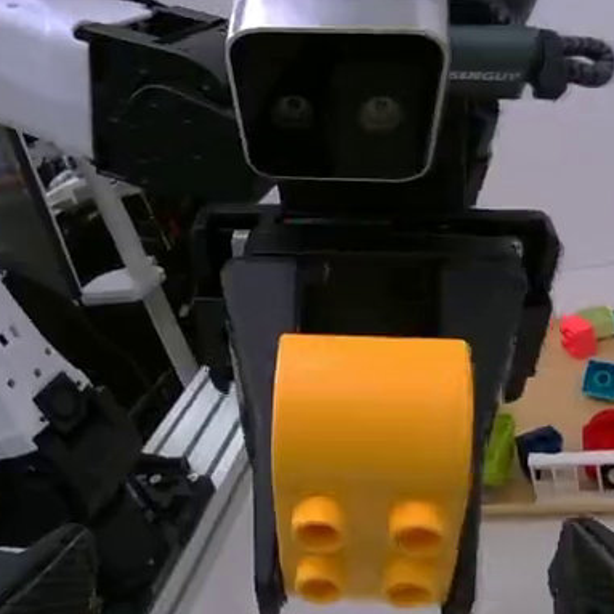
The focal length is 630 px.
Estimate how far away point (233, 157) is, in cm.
23.0
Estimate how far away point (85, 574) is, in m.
0.09
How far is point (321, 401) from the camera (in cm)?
10.0
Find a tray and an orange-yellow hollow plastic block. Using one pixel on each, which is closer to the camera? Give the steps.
Tray: at (555, 403), depth ~ 57.2 cm
Orange-yellow hollow plastic block: at (371, 411), depth ~ 9.9 cm
Comparison: 9.9 < 57.2
Closer: orange-yellow hollow plastic block
